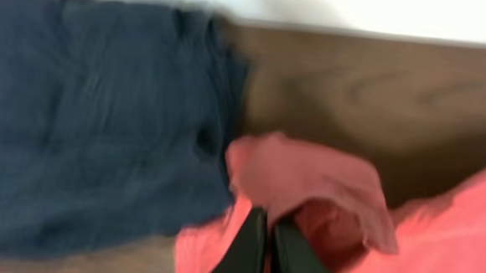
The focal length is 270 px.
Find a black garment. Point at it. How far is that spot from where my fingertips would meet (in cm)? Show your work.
Where the fingertips would meet: at (267, 219), depth ≈ 9.5 cm
Black garment: at (123, 73), depth ≈ 28.4 cm
Forward = object depth - fingertip depth = 28.4 - 9.5 = 18.9 cm
Right of the fingertips ≈ -15.3 cm
Down from the fingertips ≈ -8.6 cm
Straight-line distance = √(forward² + right² + down²) = √(18.9² + (-15.3)² + (-8.6)²) = 25.8 cm
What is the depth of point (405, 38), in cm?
41.8
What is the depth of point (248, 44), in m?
0.403
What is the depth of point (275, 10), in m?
0.402
